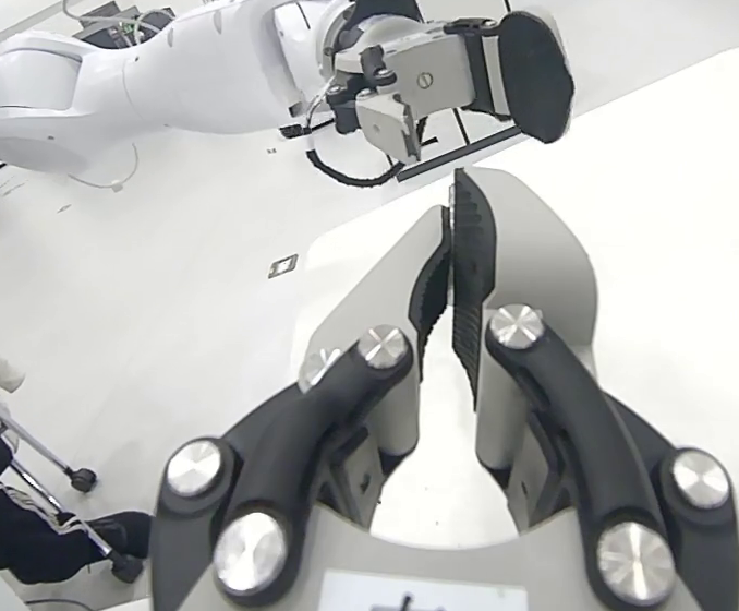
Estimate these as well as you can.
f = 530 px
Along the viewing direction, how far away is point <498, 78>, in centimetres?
25.0 centimetres
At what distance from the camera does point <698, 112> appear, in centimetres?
47.8 centimetres
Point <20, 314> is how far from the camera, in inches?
128.0 inches
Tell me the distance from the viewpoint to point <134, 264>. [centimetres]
311.4 centimetres
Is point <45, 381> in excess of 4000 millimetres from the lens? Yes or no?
no
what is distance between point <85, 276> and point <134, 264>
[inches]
16.6 inches
